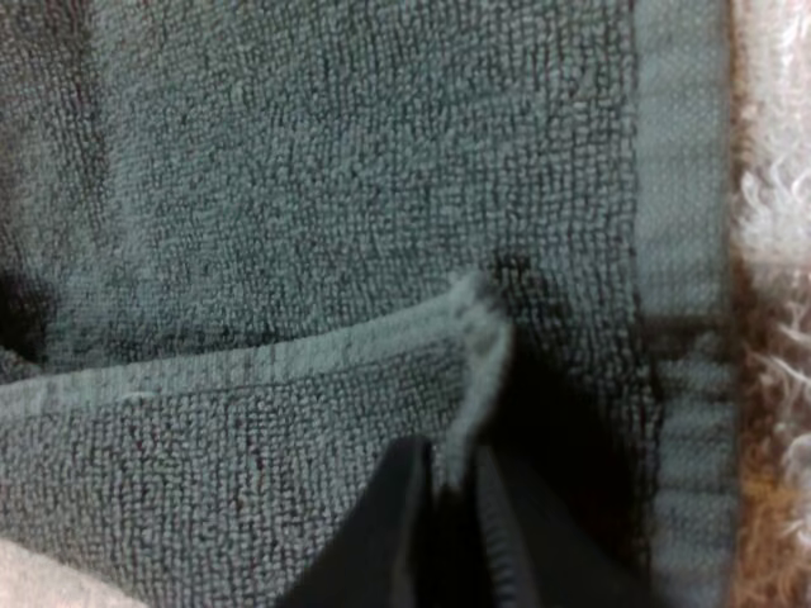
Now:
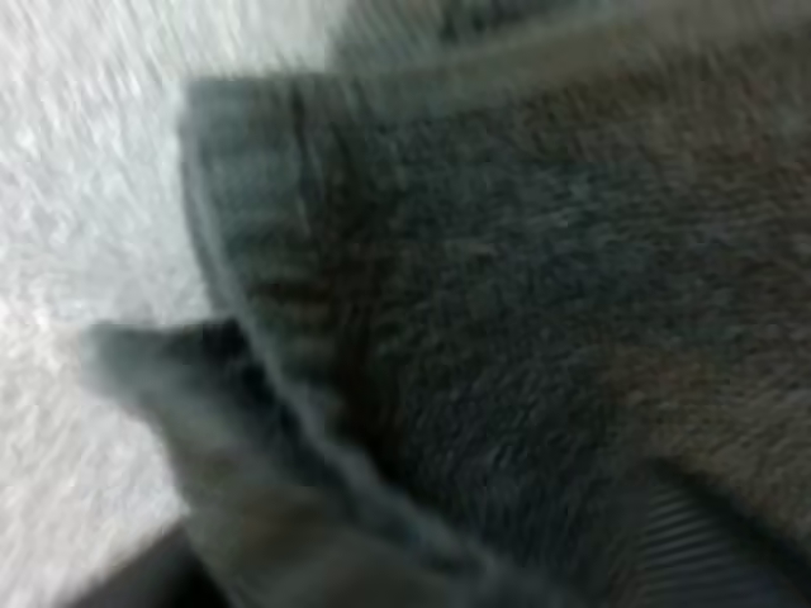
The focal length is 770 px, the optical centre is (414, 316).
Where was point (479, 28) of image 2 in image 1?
out of view
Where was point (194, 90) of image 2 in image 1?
out of view
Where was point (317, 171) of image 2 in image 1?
out of view
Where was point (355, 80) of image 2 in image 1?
out of view
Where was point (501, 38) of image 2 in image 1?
out of view
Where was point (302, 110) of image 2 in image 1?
out of view
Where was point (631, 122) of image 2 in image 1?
out of view
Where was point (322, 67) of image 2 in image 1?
out of view
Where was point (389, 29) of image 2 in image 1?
out of view
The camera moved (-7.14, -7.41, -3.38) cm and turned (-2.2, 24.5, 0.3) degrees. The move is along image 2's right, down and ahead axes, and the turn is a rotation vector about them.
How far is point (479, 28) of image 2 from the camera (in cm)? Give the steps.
Same point in image 1: out of view, so can't triangulate
Estimated depth ~ 11.7 cm
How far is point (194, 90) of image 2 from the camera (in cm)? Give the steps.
Same point in image 1: out of view, so can't triangulate
Estimated depth ~ 13.9 cm
